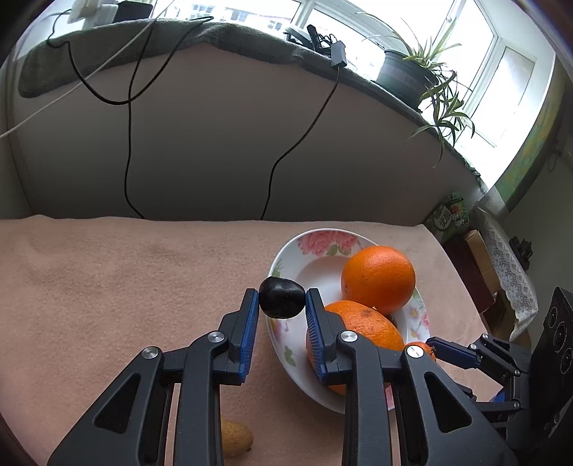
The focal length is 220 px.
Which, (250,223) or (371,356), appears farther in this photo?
(250,223)

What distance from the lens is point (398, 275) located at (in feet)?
0.535

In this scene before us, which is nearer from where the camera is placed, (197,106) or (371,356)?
(371,356)

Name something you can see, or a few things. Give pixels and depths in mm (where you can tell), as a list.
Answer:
- flowered plate (286, 258): 181 mm
- dark cherry (281, 297): 115 mm
- small yellowish fruit (234, 442)
- peach cloth (125, 279): 142 mm

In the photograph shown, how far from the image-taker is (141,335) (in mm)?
122

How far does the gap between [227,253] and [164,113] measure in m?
0.204

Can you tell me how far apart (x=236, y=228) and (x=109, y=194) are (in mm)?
243

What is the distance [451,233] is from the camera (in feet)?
2.116

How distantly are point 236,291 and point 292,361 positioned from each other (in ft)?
0.248

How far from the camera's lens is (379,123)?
0.343 m

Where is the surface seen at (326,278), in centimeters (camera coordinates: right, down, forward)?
(4.3, 3.9, 20.9)

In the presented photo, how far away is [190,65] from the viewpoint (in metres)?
0.188

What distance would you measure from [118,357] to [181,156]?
267mm

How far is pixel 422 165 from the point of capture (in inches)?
18.58

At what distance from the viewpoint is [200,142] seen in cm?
27.2

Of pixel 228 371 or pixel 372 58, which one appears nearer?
pixel 228 371

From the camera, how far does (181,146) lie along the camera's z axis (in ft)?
0.870

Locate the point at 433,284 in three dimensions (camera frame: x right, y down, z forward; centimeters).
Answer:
(24.1, 7.3, 28.7)
